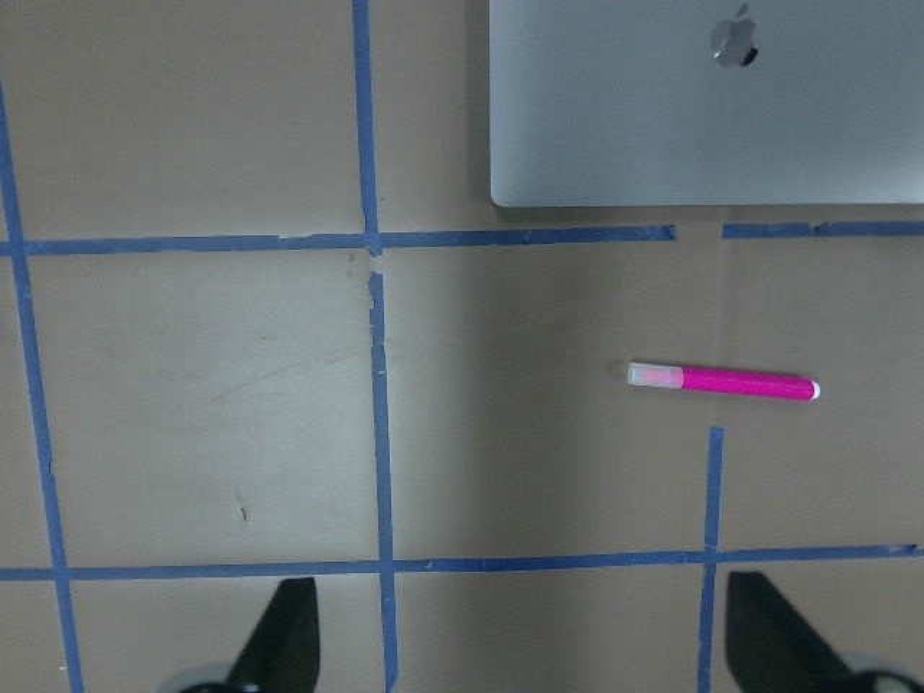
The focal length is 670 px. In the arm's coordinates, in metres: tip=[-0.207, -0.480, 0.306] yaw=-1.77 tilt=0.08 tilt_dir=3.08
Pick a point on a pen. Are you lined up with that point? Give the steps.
Pen: pixel (722, 381)
Going straight down, the gripper lands at: (479, 350)
Offset right in the picture ≈ 0.169 m
Offset up in the picture ≈ -0.021 m
Picture right, in the arm's axes = (cos(yaw), sin(yaw)) = (cos(-1.77), sin(-1.77)) = (-0.198, -0.980)
Picture up, in the arm's axes = (-sin(yaw), cos(yaw)) = (0.980, -0.198)
Move = offset right × picture right + offset up × picture up = 0.169 × (-0.198, -0.980) + (-0.021) × (0.980, -0.198) = (-0.054, -0.161) m
Target = tip + move = (-0.207, -0.480) + (-0.054, -0.161) = (-0.261, -0.641) m
Length of the move = √((-0.054)² + (-0.161)²) = 0.170 m
Lined up (within 0.02 m)? 0.170 ≥ 0.02, so no
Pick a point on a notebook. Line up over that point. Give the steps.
Notebook: pixel (708, 103)
Going straight down, the gripper lands at: (479, 350)
Offset right in the picture ≈ 0.148 m
Offset up in the picture ≈ 0.162 m
Picture right, in the arm's axes = (cos(yaw), sin(yaw)) = (cos(-1.77), sin(-1.77)) = (-0.198, -0.980)
Picture up, in the arm's axes = (-sin(yaw), cos(yaw)) = (0.980, -0.198)
Move = offset right × picture right + offset up × picture up = 0.148 × (-0.198, -0.980) + 0.162 × (0.980, -0.198) = (0.129, -0.177) m
Target = tip + move = (-0.207, -0.480) + (0.129, -0.177) = (-0.078, -0.657) m
Length of the move = √(0.129² + (-0.177)²) = 0.219 m
Lined up to begin with (within 0.02 m)? 0.219 ≥ 0.02, so no
